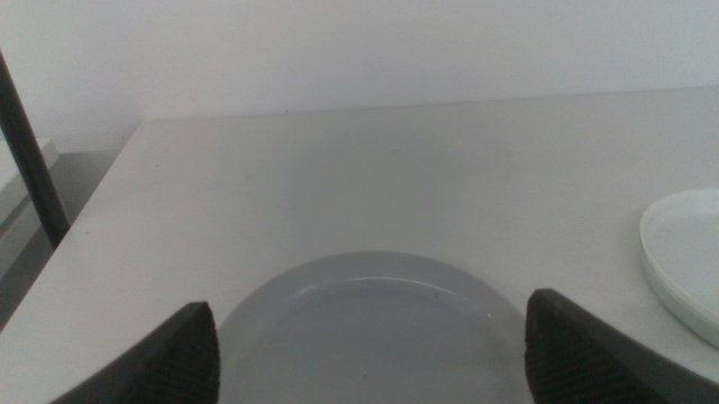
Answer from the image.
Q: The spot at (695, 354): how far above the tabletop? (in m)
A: Around 0.000 m
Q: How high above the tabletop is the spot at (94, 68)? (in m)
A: Around 0.070 m
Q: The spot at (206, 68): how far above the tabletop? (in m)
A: Around 0.063 m
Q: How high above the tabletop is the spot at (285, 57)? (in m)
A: Around 0.072 m
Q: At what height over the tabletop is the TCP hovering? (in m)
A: Around 0.146 m
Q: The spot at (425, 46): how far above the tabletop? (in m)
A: Around 0.075 m
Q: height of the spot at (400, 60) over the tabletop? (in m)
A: Around 0.061 m
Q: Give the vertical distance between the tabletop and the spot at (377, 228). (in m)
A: Around 0.000 m
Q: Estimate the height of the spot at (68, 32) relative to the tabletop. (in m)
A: Around 0.112 m
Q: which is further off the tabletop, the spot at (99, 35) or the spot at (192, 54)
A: The spot at (99, 35)
